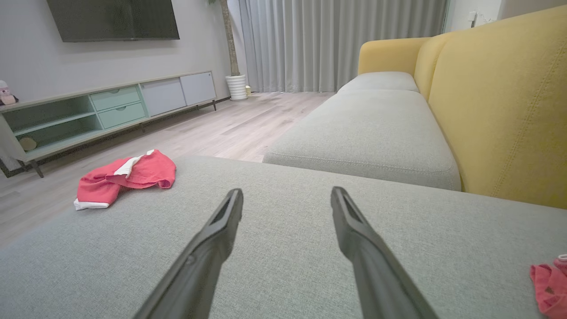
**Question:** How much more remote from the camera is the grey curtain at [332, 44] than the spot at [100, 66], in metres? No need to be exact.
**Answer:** Roughly 1.3 metres.

